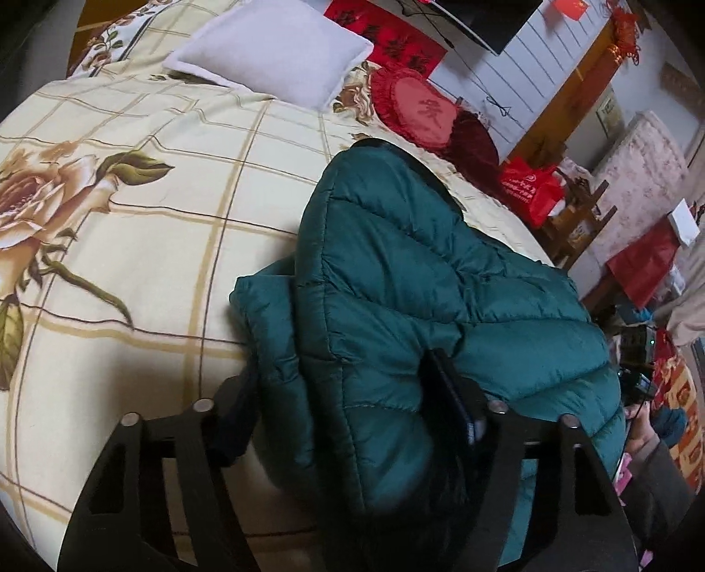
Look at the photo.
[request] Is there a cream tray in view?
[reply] No.
